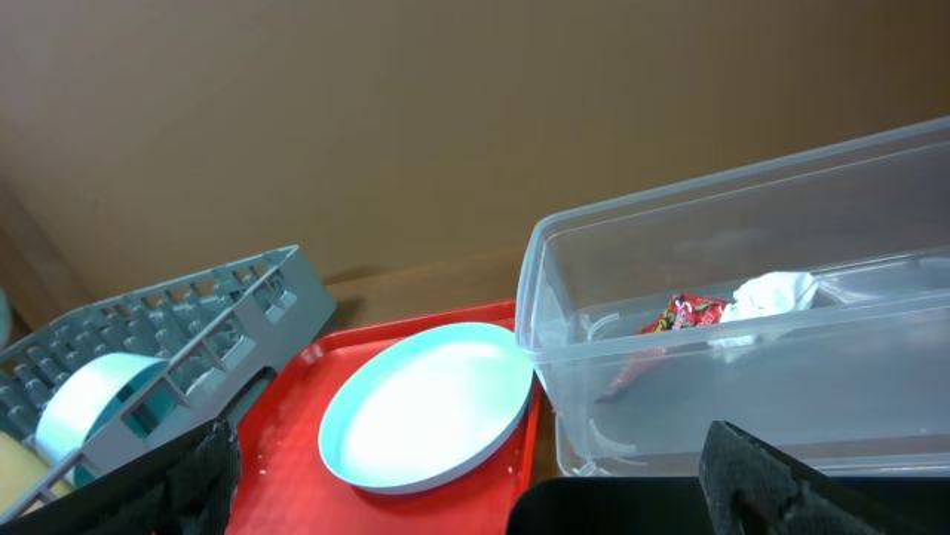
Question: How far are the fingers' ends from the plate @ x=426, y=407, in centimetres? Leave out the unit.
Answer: 31.9

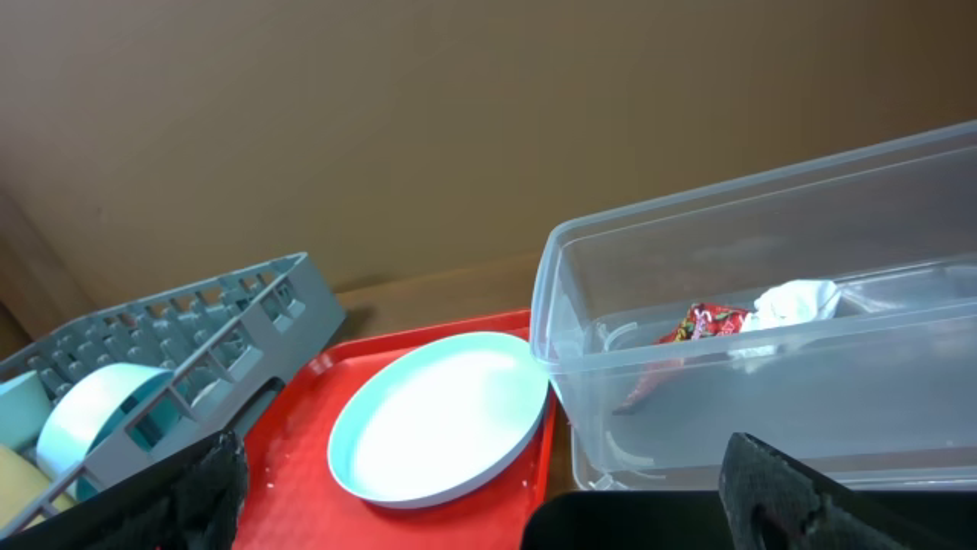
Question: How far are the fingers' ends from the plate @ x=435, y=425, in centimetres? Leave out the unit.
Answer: 31.7

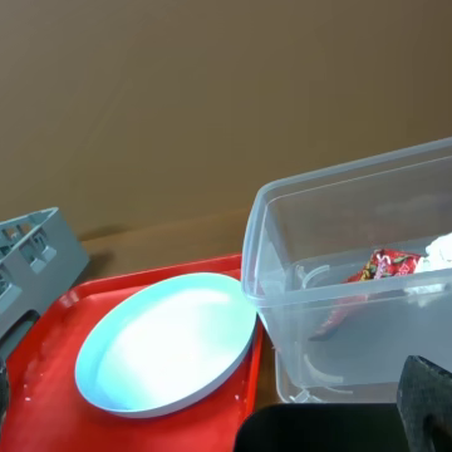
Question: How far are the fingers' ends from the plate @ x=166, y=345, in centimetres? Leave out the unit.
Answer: 31.7

